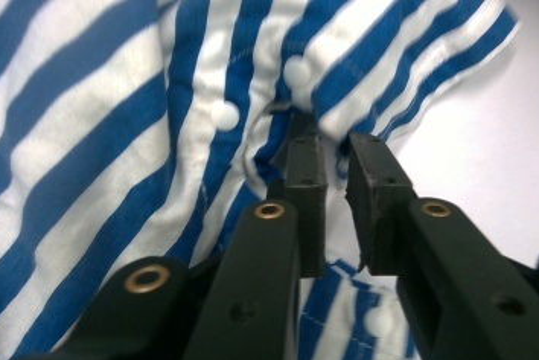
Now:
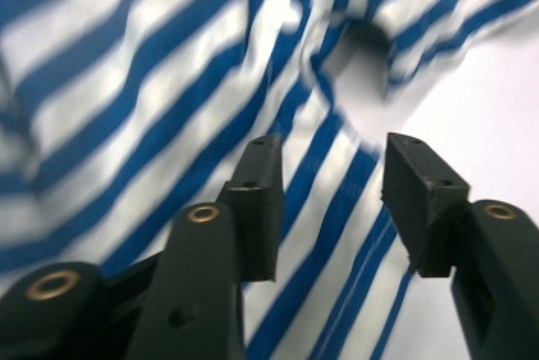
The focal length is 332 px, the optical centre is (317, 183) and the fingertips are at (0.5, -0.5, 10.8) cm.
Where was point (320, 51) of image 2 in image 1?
[266, 151]
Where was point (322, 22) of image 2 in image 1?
[265, 108]
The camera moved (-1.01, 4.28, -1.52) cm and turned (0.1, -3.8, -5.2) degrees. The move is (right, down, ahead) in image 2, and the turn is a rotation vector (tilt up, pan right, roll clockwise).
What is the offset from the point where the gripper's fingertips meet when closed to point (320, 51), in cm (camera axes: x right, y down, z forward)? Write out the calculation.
Match in image 1: (266, 151)
Lens distortion: small
Corrected for the turn = (266, 151) rotated by (-0.1, 3.8, 5.2) degrees = (291, 148)
Disparity in y = 148 − 51 = 97 px
Pixels from centre = 148 − 183 = -35 px
Depth = (focal length × move down − pixels from centre × move ahead) ÷ disparity = (332 × 4.28 − (-35) × (-1.52)) ÷ 97 = (1420.96 − 53.2) ÷ 97 = 1367.76 ÷ 97 = 14.1 cm
Right of the camera = (x − centre x) × depth ÷ focal length = (320 − 317) × 14.1 ÷ 332 = 0.1 cm
Down from the camera = (y − centre y) × depth ÷ focal length = (51 − 183) × 14.1 ÷ 332 = -5.6 cm
Offset = (right, down, depth) − fingertips = (0.1, -5.6, 14.1) − (0.5, -0.5, 10.8) = (-0.4, -5.1, 3.3) cm
Is that point where the fingertips would close? no
